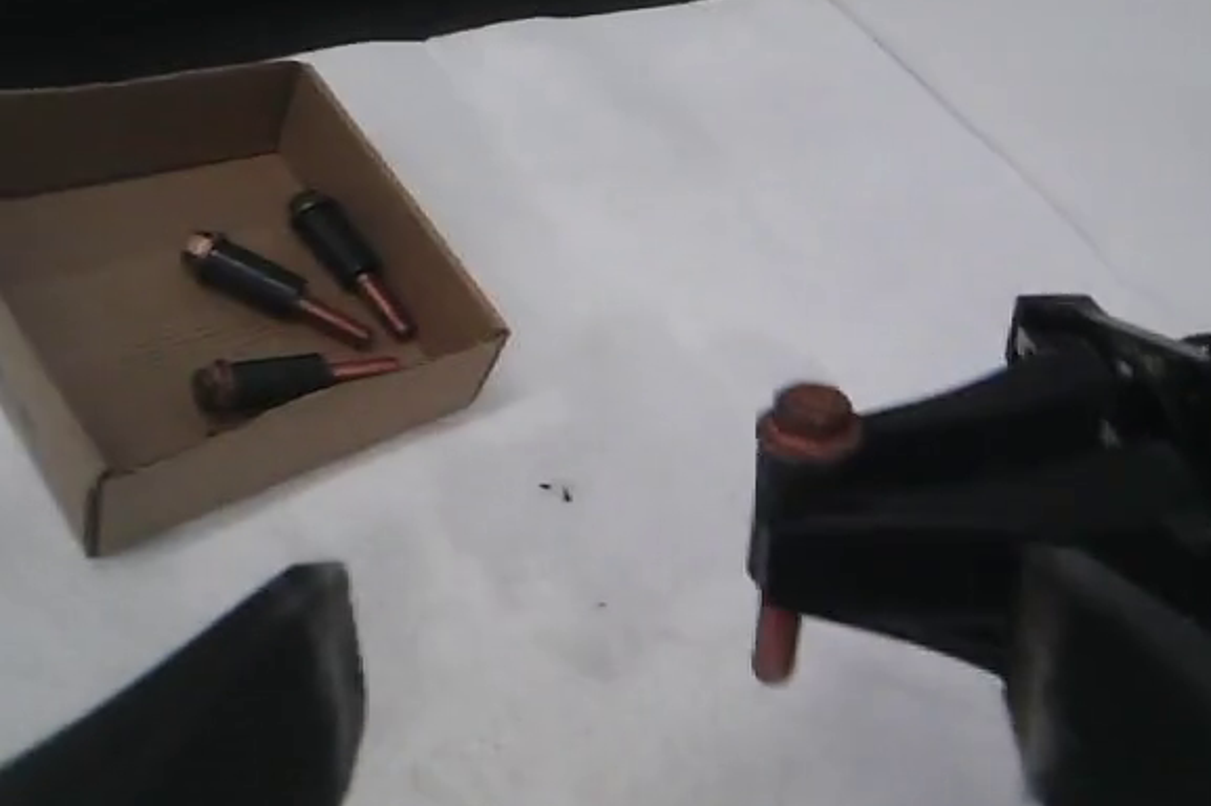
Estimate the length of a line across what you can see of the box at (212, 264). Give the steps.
Physical size ≈ 16.4 cm
Edge pixels: (137, 82), (299, 474)
Apparent size = √((299 - 137)² + (474 - 82)²) = 424 px
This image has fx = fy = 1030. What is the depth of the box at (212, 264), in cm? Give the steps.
Distance from the camera = focal length · physical size / apparent size = 1030 · 16.4 / 424 = 39.8 cm
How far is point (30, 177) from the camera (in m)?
0.391
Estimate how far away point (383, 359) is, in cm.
40.2
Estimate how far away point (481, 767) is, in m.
0.338
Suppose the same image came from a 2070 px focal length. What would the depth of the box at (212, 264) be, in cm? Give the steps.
Distance from the camera = focal length · physical size / apparent size = 2070 · 16.4 / 424 = 80.1 cm
